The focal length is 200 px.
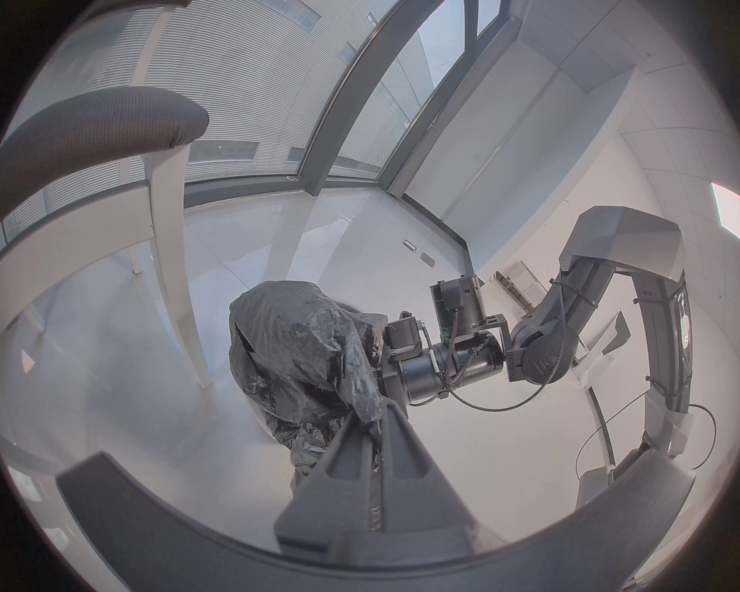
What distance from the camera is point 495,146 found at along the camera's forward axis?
175.2 centimetres

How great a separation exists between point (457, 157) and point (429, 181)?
464mm

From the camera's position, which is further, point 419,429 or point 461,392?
point 461,392

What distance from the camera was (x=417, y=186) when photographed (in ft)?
7.508

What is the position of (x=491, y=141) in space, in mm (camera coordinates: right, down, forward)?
(1421, -1853, 1738)

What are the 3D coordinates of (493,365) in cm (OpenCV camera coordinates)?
(15.2, 8.5, 21.6)

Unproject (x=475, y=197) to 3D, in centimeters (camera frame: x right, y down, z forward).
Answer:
(128.4, -124.5, 212.4)

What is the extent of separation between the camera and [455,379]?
213 mm

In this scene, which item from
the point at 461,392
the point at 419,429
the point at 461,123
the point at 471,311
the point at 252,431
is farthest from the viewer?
the point at 461,123

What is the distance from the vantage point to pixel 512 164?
1.766 metres

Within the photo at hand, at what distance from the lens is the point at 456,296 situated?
0.218 meters

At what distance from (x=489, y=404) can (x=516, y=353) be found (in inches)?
29.13

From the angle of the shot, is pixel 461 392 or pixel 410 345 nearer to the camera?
pixel 410 345

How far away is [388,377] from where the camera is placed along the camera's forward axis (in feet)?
0.736

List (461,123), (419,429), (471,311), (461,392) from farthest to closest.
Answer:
(461,123) → (461,392) → (419,429) → (471,311)

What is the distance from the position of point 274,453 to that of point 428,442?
40.6 centimetres

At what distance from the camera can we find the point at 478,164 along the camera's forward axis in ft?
6.334

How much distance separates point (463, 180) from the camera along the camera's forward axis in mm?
2084

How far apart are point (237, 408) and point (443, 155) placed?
9.201 feet

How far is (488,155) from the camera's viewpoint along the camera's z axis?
183.9 centimetres

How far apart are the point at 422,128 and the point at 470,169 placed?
2.444 ft

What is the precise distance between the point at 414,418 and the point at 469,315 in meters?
0.448

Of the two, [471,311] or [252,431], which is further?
[252,431]
